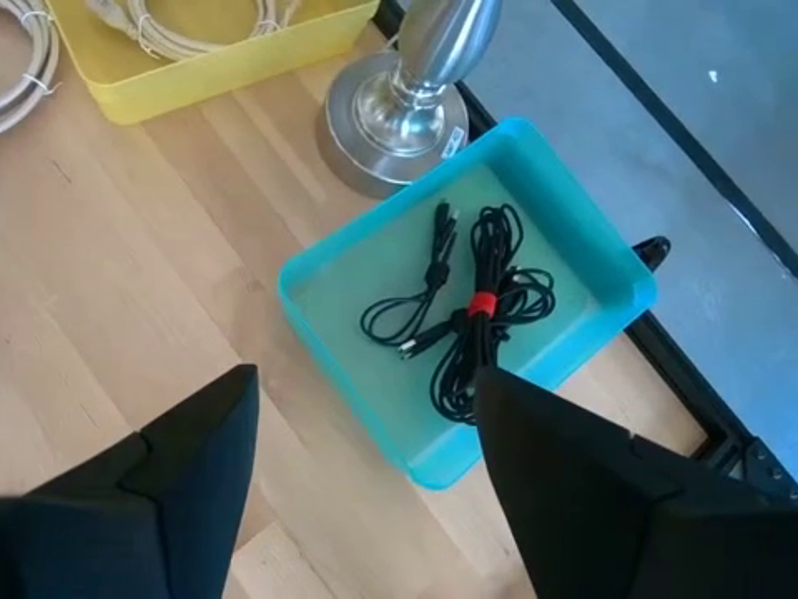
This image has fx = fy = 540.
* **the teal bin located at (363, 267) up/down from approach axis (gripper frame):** down 79 mm
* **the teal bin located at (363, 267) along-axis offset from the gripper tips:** 335 mm
